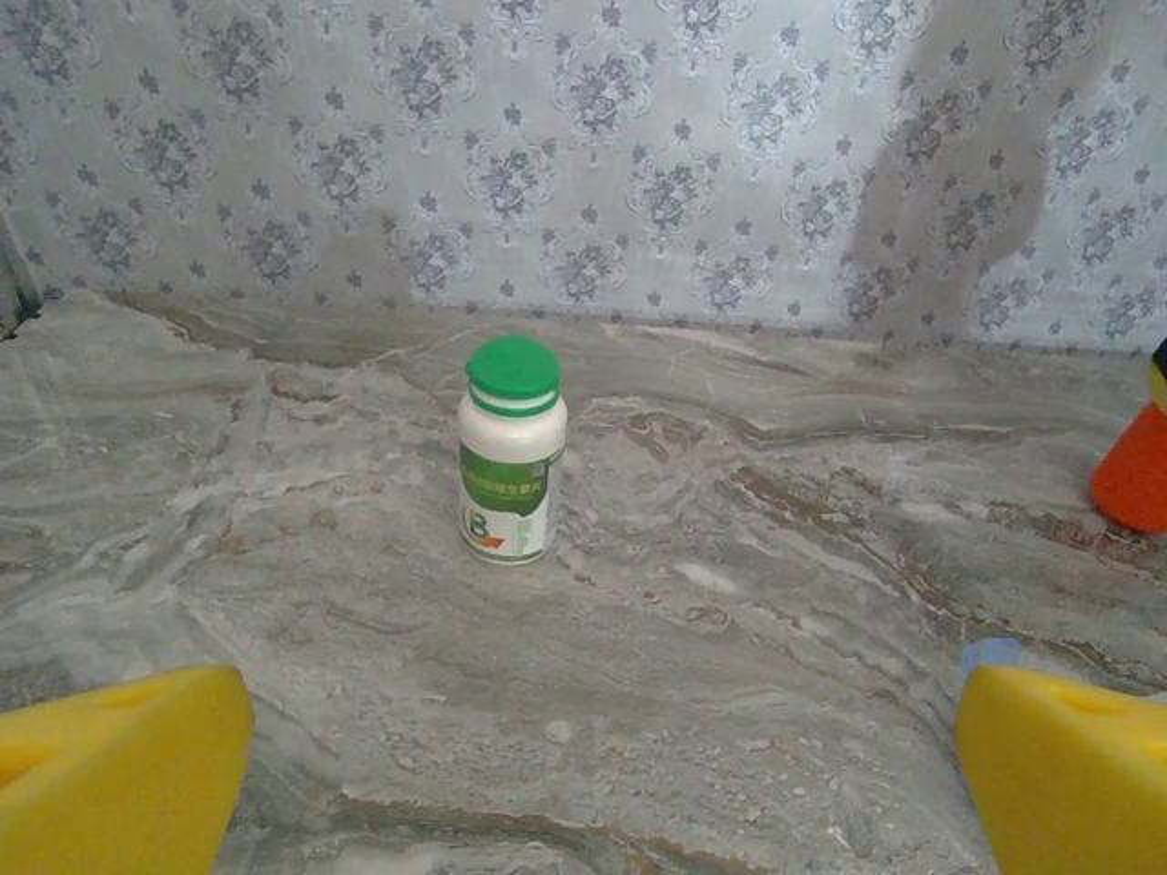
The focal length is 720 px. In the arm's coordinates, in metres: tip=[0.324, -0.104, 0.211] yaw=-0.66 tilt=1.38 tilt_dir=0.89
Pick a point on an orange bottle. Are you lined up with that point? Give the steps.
Orange bottle: pixel (1135, 471)
Going straight down, the gripper lands: below the picture
Error right in the picture ≈ 0.326 m
Error up in the picture ≈ 0.267 m
Picture right, in the arm's axes = (cos(yaw), sin(yaw)) = (cos(-0.66), sin(-0.66)) = (0.790, -0.613)
Picture up, in the arm's axes = (-sin(yaw), cos(yaw)) = (0.613, 0.790)
Move = error right × picture right + error up × picture up = 0.326 × (0.790, -0.613) + 0.267 × (0.613, 0.790) = (0.421, 0.011) m
Target = tip + move = (0.324, -0.104) + (0.421, 0.011) = (0.745, -0.093) m
Distance to move = √(0.421² + 0.011²) = 0.421 m
Lined up (within 0.02 m)? 0.421 ≥ 0.02, so no
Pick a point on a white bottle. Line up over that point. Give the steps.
White bottle: pixel (511, 451)
Going straight down, the gripper lands: below the picture
Error right in the picture ≈ -0.027 m
Error up in the picture ≈ 0.193 m
Picture right, in the arm's axes = (cos(yaw), sin(yaw)) = (cos(-0.66), sin(-0.66)) = (0.790, -0.613)
Picture up, in the arm's axes = (-sin(yaw), cos(yaw)) = (0.613, 0.790)
Move = error right × picture right + error up × picture up = -0.027 × (0.790, -0.613) + 0.193 × (0.613, 0.790) = (0.097, 0.169) m
Target = tip + move = (0.324, -0.104) + (0.097, 0.169) = (0.421, 0.065) m
Distance to move = √(0.097² + 0.169²) = 0.195 m
Lined up to begin with (within 0.02 m)? 0.195 ≥ 0.02, so no
